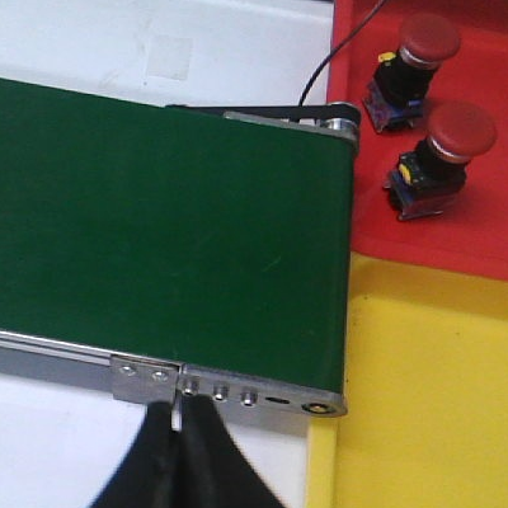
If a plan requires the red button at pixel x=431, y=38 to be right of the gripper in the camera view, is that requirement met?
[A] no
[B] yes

B

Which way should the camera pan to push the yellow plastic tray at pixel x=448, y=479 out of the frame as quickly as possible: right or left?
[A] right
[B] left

B

